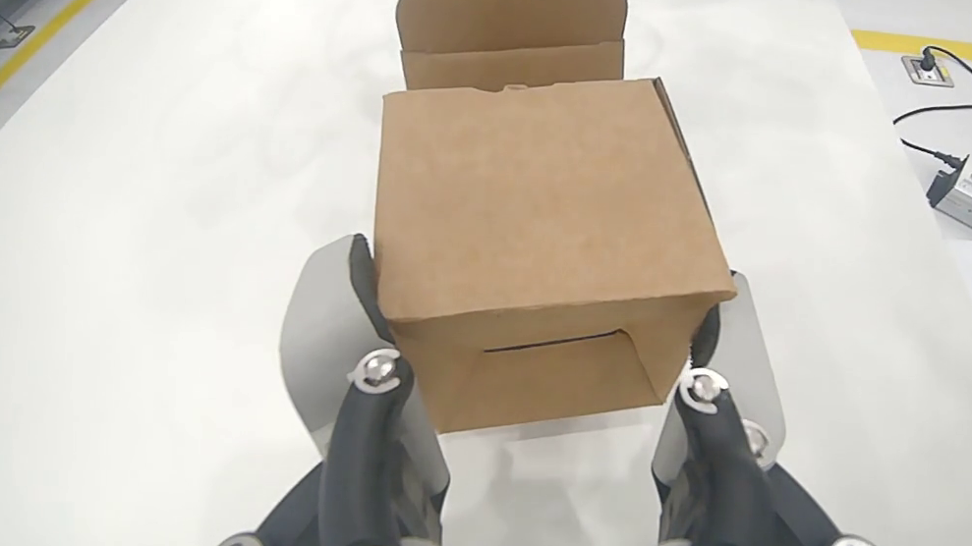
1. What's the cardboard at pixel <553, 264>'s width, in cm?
7.6 centimetres
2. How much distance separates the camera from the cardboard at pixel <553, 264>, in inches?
4.0 inches
